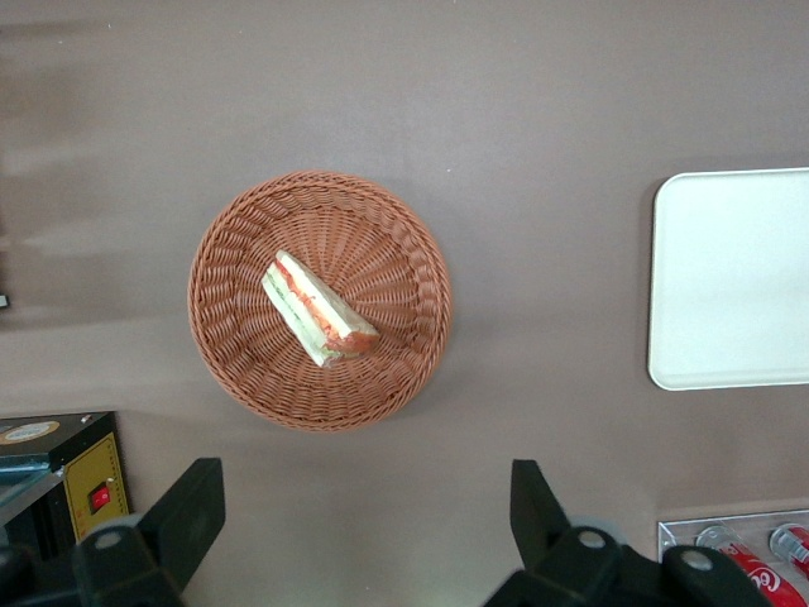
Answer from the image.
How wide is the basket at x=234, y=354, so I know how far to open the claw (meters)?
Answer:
0.289 meters.
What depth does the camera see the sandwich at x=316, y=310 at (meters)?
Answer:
0.497 meters.
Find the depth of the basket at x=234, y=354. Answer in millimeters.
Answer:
579 millimeters.
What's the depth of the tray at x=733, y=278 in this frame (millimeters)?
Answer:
594 millimeters.
